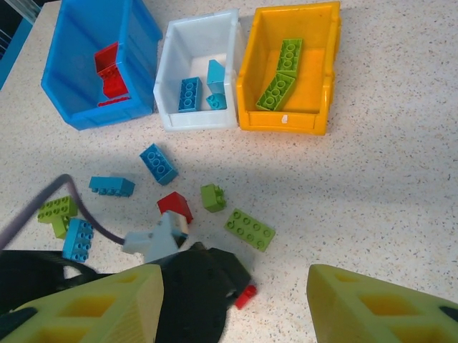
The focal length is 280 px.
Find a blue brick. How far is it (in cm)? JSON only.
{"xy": [159, 163], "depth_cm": 43.5}
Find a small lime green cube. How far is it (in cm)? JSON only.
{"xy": [212, 196], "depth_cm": 37.9}
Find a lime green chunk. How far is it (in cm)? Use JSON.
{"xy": [57, 209], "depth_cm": 46.3}
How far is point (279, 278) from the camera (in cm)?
34.9
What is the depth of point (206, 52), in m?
0.505
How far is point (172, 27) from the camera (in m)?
0.455
